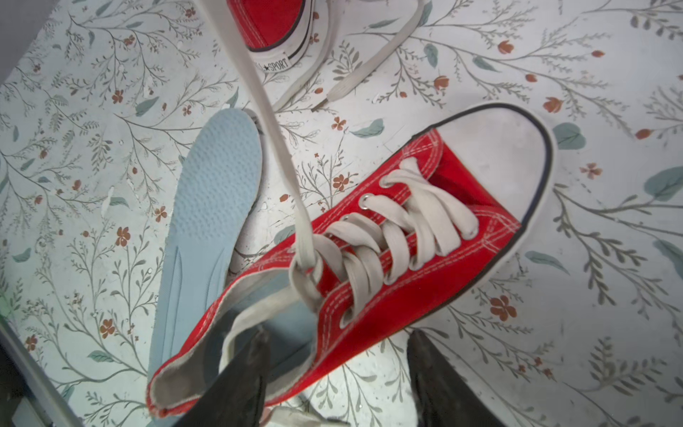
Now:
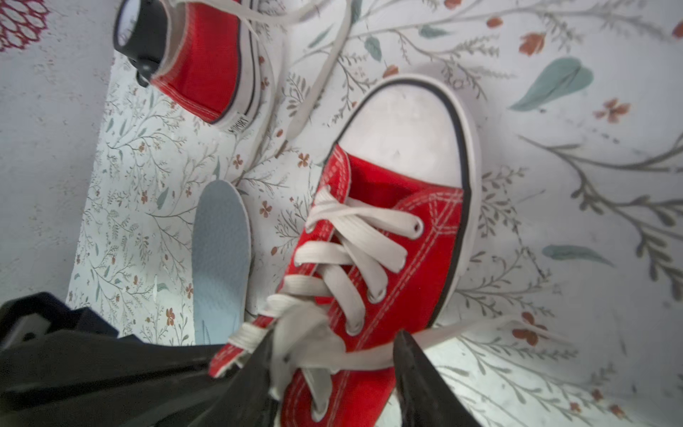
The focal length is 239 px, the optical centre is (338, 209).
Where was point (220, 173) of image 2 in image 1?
[236, 105]
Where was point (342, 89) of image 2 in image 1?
[393, 76]
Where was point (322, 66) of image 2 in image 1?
[379, 49]
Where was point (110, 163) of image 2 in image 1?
[69, 40]
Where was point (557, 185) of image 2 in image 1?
[546, 210]
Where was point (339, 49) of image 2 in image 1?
[400, 42]
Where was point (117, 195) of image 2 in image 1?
[71, 80]
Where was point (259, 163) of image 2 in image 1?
[287, 110]
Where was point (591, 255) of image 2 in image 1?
[557, 264]
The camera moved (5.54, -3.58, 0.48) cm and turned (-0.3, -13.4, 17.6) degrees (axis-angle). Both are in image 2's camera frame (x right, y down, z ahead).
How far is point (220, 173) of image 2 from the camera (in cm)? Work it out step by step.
In image 1: (236, 105)
Lens distortion: small, but non-square pixels can throw off triangulation
Depth by eye ≈ 25.1 cm
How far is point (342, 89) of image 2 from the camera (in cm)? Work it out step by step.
In image 1: (393, 76)
Lens distortion: small, but non-square pixels can throw off triangulation
Depth by eye ≈ 18.5 cm
